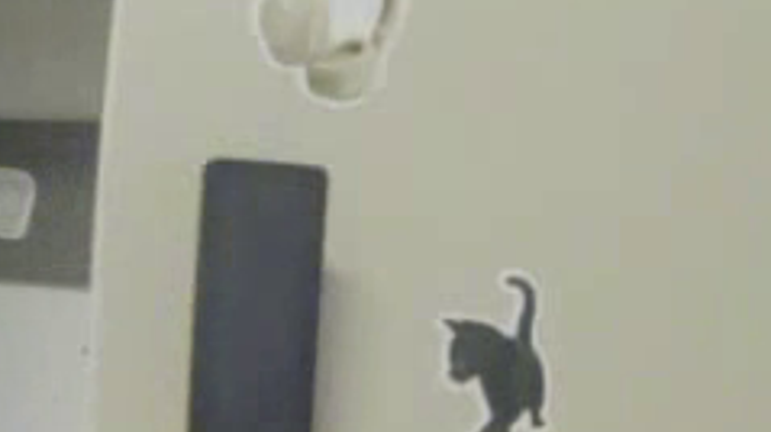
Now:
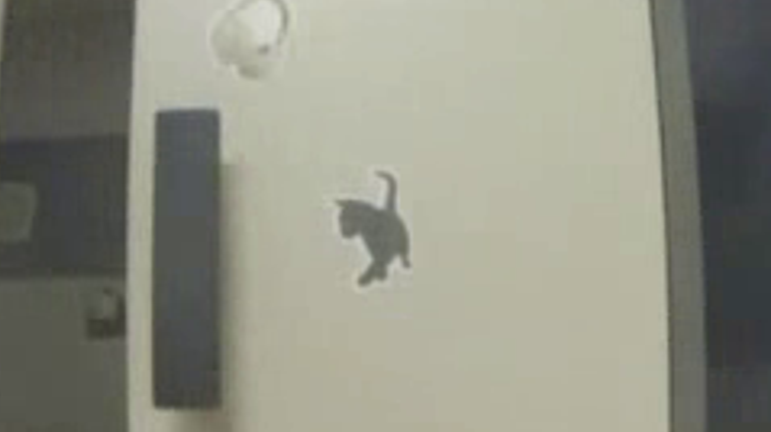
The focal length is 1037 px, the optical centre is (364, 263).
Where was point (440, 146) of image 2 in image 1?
[561, 241]
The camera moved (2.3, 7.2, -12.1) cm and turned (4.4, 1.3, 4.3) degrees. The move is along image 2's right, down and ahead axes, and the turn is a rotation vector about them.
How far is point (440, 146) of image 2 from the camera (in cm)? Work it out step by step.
Same point in image 1: (561, 241)
Lens distortion: too large to triangulate
Depth by eye ~ 45.8 cm
